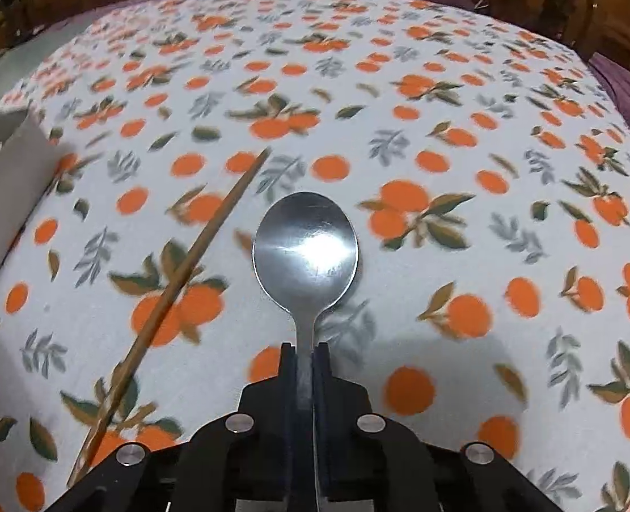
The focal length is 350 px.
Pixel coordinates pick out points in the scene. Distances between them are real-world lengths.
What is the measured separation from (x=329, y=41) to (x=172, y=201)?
9.29 inches

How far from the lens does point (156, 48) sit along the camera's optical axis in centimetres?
32.4

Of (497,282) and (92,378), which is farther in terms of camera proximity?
(497,282)

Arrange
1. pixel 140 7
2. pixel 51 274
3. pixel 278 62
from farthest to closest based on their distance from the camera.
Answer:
pixel 140 7, pixel 278 62, pixel 51 274

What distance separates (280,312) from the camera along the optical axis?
148mm

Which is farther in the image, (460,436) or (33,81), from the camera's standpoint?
(33,81)

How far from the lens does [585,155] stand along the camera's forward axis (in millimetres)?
213

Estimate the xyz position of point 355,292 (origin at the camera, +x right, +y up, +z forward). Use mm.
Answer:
(18, -16, 152)

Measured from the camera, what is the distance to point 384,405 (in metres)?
0.125

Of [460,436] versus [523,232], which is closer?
[460,436]

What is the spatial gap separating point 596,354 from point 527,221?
0.084 metres

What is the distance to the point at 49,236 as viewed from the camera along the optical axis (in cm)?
17.5

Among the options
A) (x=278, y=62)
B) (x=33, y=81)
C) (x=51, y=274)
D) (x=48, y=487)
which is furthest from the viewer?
(x=33, y=81)

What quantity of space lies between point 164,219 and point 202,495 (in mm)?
153

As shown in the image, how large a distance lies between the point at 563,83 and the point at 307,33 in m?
0.293

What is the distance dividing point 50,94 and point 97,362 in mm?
368

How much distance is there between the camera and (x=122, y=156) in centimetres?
21.1

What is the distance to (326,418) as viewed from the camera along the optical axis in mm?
82

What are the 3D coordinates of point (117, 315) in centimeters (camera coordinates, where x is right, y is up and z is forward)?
(-9.4, -2.8, 14.7)

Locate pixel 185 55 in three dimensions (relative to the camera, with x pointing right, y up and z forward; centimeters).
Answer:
(-13.1, 20.8, 30.0)

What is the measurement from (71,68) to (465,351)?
20.81 inches

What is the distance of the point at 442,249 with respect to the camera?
16.4 centimetres

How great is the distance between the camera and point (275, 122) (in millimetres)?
221
